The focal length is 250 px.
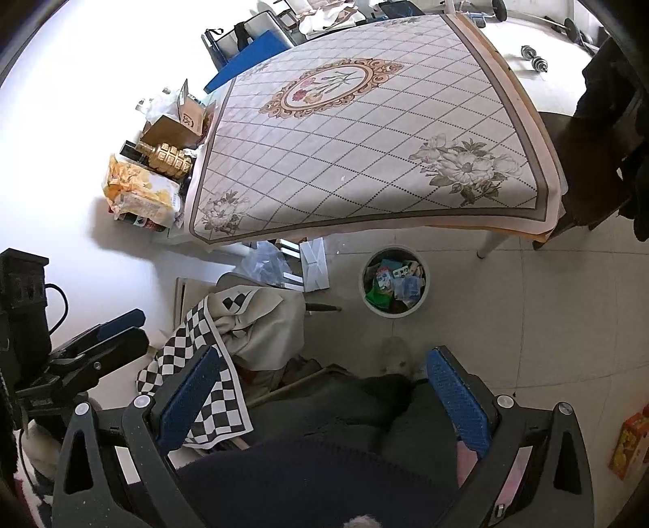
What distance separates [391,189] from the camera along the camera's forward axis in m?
0.387

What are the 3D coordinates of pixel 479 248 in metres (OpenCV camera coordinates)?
(0.641, -0.111, 0.879)

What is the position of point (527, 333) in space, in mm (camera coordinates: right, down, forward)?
(861, 240, 768)

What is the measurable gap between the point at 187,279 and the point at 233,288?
239mm

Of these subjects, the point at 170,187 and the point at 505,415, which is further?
the point at 170,187

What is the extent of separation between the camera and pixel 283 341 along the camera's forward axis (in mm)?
775

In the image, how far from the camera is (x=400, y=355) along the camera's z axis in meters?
0.972

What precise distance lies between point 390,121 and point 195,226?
55.0cm

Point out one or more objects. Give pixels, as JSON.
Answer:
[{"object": "orange box", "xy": [631, 445]}]

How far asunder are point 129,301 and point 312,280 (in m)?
0.839

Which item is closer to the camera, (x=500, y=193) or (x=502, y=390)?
(x=500, y=193)

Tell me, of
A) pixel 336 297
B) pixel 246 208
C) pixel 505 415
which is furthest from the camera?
pixel 336 297

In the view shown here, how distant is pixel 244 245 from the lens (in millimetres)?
1149

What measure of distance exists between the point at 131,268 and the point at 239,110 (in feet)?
2.148

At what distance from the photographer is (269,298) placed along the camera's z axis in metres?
0.772

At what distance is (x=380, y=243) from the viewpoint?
44.84 inches

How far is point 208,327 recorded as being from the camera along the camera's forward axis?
0.714 meters

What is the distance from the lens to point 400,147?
1.281ft
